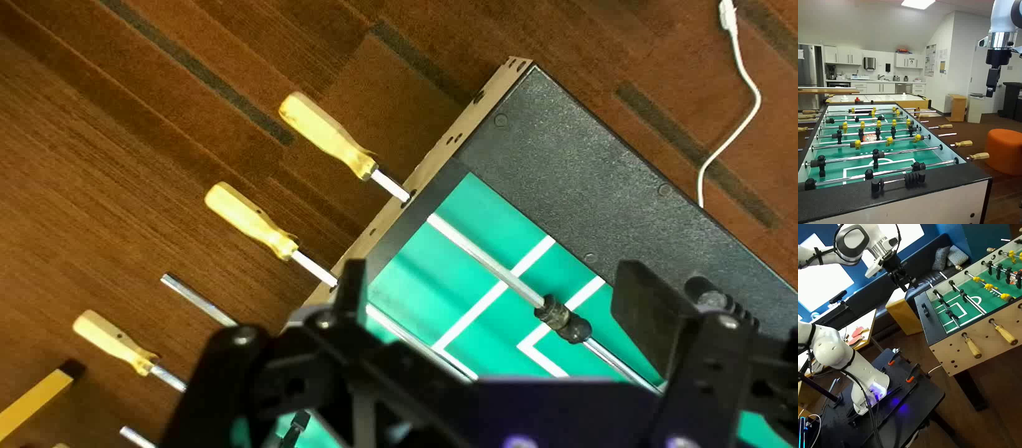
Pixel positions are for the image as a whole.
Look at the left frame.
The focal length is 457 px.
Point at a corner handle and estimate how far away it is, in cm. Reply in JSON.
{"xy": [324, 134], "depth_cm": 50.0}
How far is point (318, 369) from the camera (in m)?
0.112
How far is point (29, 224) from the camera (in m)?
1.463
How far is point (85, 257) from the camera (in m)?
1.487
